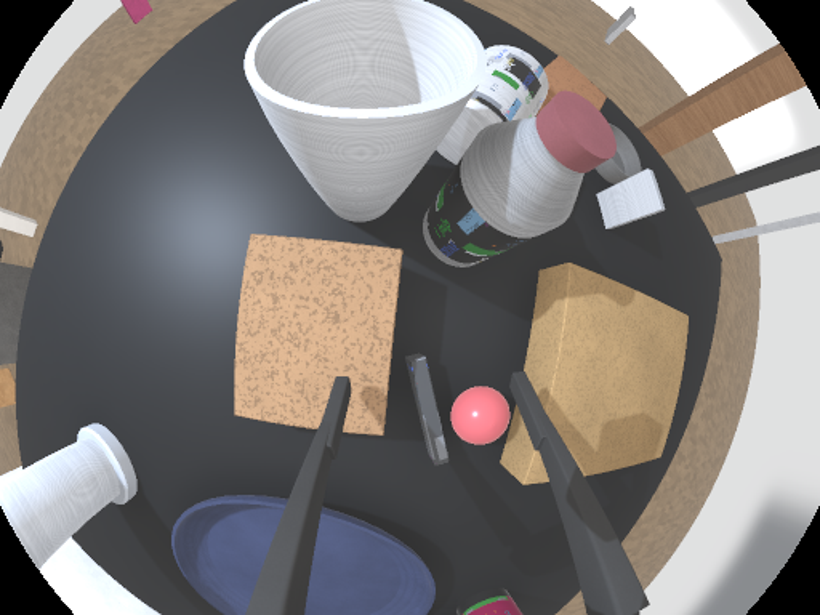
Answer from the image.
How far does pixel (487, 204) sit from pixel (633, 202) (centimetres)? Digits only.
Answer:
20.6
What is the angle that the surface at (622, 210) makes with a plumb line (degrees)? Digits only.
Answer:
0
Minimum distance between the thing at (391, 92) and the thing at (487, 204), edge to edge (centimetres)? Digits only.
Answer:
1.2
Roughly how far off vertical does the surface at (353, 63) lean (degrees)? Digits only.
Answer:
6
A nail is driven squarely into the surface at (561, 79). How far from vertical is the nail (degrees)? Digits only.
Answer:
0
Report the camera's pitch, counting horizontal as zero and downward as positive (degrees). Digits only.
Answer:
80
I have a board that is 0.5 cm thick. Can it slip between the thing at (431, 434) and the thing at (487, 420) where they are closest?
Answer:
Yes
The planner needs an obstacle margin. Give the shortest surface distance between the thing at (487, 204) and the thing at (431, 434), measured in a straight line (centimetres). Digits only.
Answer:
7.0
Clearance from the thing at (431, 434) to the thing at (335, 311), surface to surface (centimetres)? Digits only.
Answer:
1.5
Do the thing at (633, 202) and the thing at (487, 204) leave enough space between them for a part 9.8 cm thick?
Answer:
Yes
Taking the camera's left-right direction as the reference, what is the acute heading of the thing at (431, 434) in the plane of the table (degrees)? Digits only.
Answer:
77
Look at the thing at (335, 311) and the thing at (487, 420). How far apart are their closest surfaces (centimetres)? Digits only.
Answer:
4.9
